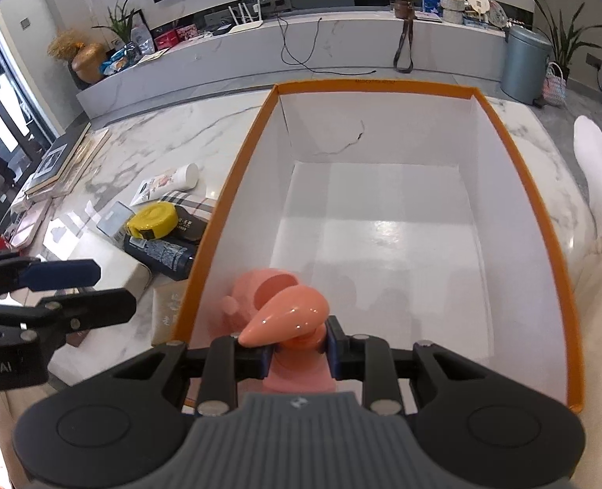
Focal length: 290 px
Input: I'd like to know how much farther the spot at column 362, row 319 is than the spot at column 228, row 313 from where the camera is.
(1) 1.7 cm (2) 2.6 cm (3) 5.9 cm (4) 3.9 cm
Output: (3)
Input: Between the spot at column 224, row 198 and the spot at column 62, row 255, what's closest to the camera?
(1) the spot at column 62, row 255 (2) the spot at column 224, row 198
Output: (2)
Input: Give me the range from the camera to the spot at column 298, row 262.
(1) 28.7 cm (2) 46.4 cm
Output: (1)
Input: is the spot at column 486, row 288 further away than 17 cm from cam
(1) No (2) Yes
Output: (2)
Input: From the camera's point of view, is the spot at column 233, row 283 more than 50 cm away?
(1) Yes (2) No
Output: (2)
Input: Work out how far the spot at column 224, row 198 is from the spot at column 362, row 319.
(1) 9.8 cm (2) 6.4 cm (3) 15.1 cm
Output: (3)
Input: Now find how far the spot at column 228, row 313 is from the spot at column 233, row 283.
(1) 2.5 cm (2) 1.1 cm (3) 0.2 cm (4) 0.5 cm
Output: (1)
